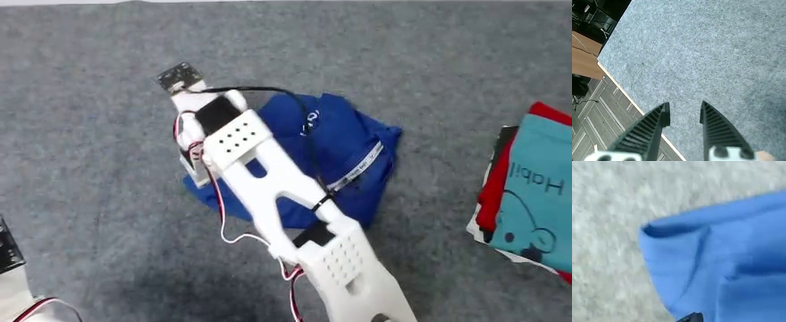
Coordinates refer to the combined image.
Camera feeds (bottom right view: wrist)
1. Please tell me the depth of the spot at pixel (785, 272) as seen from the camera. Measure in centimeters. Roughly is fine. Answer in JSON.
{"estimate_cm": 15}
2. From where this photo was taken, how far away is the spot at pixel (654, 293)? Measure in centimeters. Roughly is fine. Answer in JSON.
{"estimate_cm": 16}
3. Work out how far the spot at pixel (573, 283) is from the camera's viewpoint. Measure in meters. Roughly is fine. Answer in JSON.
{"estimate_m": 0.17}
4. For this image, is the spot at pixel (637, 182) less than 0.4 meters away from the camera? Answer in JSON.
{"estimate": true}
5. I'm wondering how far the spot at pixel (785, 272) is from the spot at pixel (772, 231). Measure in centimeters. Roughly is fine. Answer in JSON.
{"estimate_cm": 2}
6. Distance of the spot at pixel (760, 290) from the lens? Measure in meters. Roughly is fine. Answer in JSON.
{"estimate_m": 0.15}
